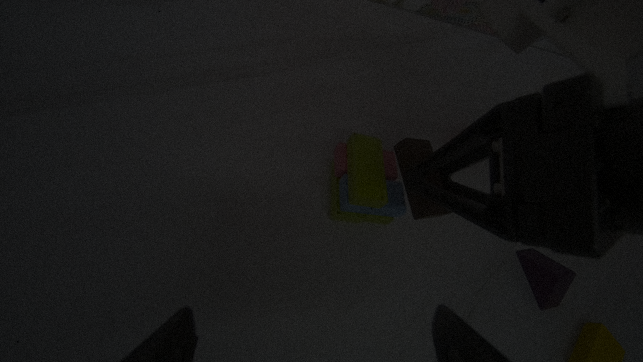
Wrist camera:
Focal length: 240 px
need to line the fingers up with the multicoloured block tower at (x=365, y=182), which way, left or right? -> right
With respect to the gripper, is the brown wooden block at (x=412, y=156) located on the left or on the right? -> right
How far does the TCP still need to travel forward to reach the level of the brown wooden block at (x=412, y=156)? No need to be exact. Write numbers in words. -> twelve centimetres
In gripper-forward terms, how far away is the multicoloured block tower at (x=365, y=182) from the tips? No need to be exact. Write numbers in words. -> twelve centimetres
